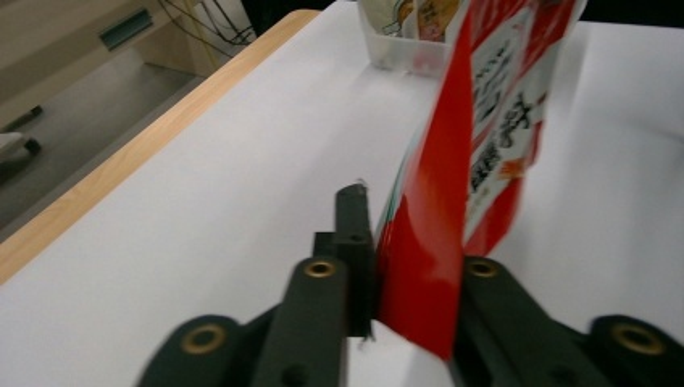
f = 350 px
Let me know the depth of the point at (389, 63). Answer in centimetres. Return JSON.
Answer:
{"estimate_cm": 44.0}
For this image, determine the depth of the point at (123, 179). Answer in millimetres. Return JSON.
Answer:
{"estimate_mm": 418}
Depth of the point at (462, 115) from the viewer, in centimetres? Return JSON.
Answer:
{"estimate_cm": 7.3}
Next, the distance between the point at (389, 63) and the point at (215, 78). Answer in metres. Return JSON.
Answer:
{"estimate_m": 0.275}
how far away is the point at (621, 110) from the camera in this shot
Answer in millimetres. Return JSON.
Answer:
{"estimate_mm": 344}
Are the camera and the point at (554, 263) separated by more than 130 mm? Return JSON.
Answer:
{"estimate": true}
